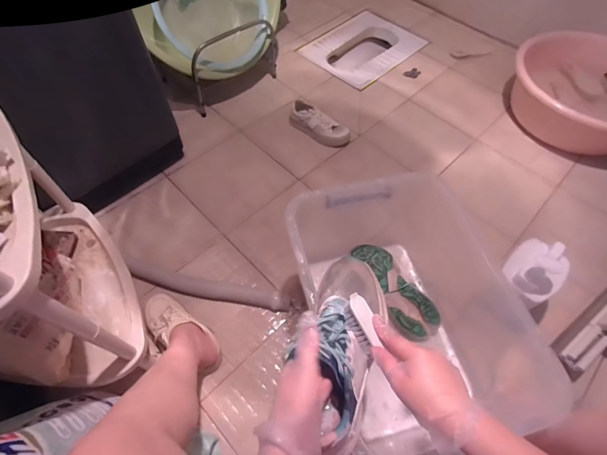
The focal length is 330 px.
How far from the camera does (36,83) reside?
744 mm

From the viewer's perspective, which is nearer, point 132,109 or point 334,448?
point 334,448

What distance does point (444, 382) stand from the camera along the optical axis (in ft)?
1.18

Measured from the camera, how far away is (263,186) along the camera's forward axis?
1.04m

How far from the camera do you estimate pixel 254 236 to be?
3.157ft

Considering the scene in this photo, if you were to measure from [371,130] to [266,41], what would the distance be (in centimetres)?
49.6

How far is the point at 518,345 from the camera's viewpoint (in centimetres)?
71.6

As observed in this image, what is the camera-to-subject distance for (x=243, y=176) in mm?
1057

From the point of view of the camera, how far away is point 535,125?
124.9cm

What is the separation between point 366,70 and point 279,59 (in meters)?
0.36

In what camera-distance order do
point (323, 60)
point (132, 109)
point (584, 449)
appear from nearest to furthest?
point (584, 449)
point (132, 109)
point (323, 60)

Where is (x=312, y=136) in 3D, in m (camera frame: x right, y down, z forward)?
(0.030, -0.313, 1.148)

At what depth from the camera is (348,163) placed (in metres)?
1.08

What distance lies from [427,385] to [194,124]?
1.12 meters

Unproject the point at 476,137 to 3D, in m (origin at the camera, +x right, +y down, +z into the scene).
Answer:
(0.617, -0.320, 1.187)

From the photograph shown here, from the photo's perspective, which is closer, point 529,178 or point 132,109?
point 132,109

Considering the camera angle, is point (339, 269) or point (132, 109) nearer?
point (339, 269)

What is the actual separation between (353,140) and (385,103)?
11.36 inches

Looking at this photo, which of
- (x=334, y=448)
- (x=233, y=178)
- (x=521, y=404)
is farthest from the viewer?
(x=233, y=178)

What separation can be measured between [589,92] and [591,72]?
149 mm

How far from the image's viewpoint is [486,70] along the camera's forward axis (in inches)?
54.17

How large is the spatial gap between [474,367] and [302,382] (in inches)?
24.70

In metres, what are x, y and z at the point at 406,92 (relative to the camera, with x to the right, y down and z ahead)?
(0.417, -0.547, 1.353)
